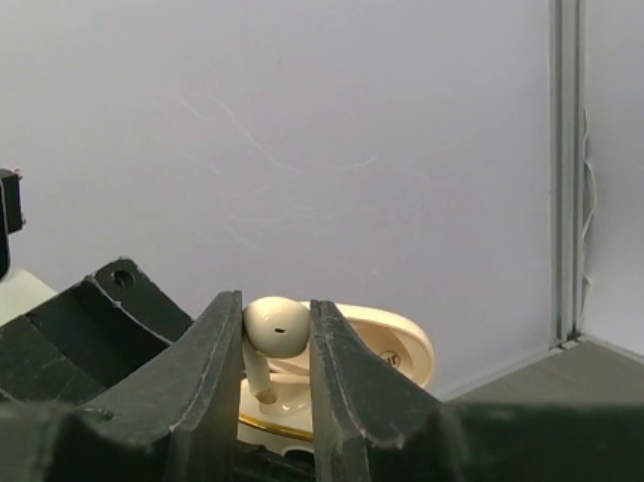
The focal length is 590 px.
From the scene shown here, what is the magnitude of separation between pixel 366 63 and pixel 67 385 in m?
0.545

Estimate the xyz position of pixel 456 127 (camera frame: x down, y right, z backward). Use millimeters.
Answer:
(-137, 161, -717)

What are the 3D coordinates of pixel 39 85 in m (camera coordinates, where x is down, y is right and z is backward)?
(-0.136, -0.248, -0.497)

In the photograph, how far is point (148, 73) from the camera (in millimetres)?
538

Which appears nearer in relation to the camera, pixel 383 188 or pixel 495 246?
pixel 383 188

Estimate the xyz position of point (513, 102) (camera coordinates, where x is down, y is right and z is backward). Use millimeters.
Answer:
(-174, 238, -748)

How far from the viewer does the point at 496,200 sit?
773 mm

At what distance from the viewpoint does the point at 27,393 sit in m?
0.155

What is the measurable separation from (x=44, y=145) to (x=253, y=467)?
17.86 inches

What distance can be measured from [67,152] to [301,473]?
45.7cm

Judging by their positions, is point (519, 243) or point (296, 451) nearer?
point (296, 451)

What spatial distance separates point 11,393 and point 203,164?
0.447 meters

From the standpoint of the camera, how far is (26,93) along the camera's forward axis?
0.493 metres

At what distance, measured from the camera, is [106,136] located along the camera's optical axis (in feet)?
1.749

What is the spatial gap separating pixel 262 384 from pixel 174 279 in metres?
0.459

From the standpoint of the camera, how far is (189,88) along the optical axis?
0.558m

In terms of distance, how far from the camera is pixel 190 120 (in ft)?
1.856

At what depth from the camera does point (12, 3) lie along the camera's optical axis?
0.474 metres

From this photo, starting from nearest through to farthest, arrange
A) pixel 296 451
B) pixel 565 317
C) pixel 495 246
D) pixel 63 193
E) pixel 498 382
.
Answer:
pixel 296 451, pixel 63 193, pixel 498 382, pixel 495 246, pixel 565 317

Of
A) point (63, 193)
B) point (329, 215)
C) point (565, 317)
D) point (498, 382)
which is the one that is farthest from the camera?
point (565, 317)

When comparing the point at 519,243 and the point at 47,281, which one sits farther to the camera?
the point at 519,243

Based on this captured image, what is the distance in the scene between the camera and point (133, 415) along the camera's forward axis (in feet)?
0.245

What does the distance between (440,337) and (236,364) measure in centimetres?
67.7
